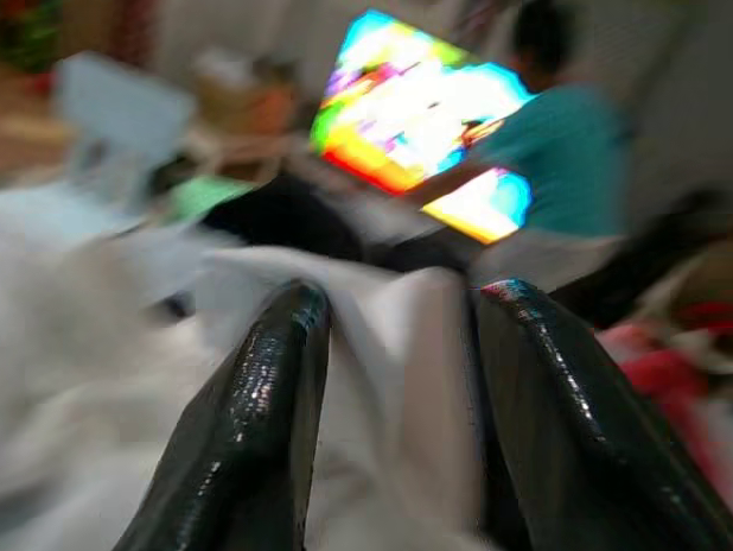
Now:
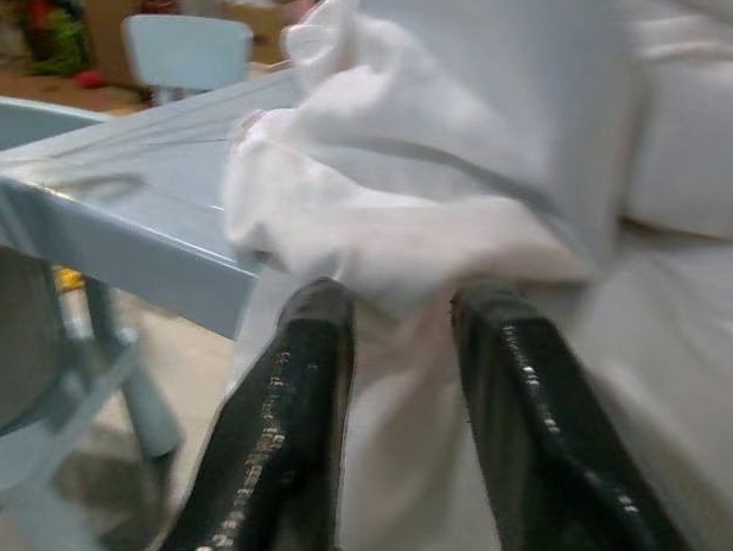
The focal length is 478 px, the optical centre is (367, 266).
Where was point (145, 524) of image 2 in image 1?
out of view
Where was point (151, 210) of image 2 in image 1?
out of view
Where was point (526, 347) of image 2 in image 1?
on the gripper
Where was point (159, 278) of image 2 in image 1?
out of view
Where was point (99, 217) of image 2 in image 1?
out of view
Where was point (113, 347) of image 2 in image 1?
out of view
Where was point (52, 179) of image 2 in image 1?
out of view
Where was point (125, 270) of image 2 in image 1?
out of view
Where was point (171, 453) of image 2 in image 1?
out of view
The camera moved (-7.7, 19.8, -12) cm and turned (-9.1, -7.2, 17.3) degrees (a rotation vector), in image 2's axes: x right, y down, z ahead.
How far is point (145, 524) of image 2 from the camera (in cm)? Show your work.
Match in image 1: out of view, so can't triangulate
Estimated depth ≈ 82.3 cm
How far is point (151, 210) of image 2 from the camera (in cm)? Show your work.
Match in image 1: out of view, so can't triangulate
Estimated depth ≈ 22.3 cm
